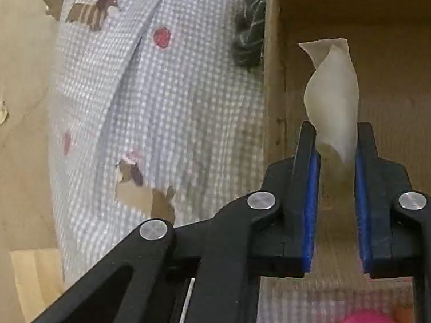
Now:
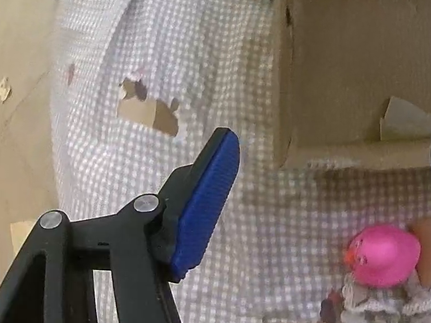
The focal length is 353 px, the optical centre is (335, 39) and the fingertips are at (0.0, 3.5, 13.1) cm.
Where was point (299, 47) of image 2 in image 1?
[291, 143]
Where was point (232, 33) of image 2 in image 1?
[224, 119]
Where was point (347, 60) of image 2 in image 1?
[339, 158]
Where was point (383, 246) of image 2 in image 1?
out of view
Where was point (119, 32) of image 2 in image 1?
[112, 108]
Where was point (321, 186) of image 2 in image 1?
[312, 278]
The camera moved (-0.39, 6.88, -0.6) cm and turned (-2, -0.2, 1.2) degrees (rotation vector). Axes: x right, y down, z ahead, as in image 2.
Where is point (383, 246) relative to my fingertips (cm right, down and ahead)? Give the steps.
In image 1: out of view, so can't triangulate
Estimated depth ~ 18.8 cm
Right of the camera ~ 3.0 cm
Down from the camera ~ 12.6 cm
From the fingertips = (right, down, depth) - fingertips = (3.0, 12.6, 18.8) - (0.0, 3.5, 13.1) = (3.0, 9.1, 5.7) cm
If I closed now, would that point be between the fingertips? no
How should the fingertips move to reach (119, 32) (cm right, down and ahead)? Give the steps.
In image 1: (112, 108)
Lens distortion: too large to triangulate
Estimated depth ~ 29.1 cm
Right of the camera ~ -20.5 cm
Down from the camera ~ -0.7 cm
From the fingertips = (right, down, depth) - fingertips = (-20.5, -0.7, 29.1) - (0.0, 3.5, 13.1) = (-20.5, -4.2, 16.0) cm
If I closed now, would that point be between the fingertips? no
